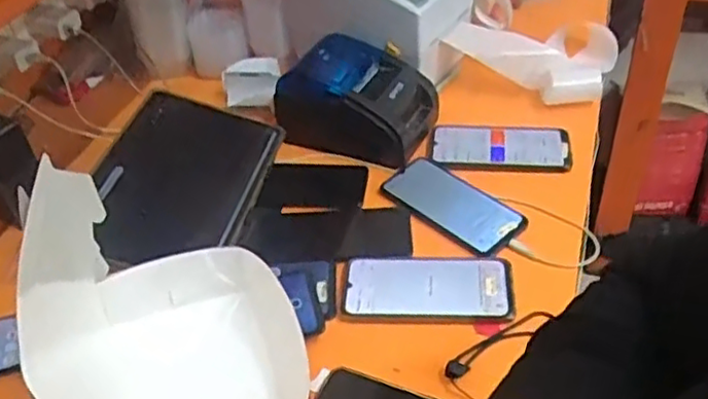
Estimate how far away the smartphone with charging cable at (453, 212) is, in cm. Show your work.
Edges: (396, 172), (509, 241)
True span ≈ 15.3 cm
Span in the image = √((509 − 396)² + (241 − 172)²) = 132 px
Focal length ≈ 690 px
Distance from the camera = focal length × true span / span in the image = 690 × 15.3 / 132 = 80.0 cm
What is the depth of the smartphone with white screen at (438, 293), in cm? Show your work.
Edges: (345, 288), (512, 289)
True span ≈ 17.1 cm
Span in the image = √((512 − 345)² + (289 − 288)²) = 167 px
Distance from the camera = focal length × true span / span in the image = 690 × 17.1 / 167 = 70.7 cm
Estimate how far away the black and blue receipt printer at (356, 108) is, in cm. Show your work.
Edges: (277, 81), (437, 121)
True span ≈ 21.0 cm
Span in the image = √((437 − 277)² + (121 − 81)²) = 165 px
Distance from the camera = focal length × true span / span in the image = 690 × 21.0 / 165 = 87.8 cm
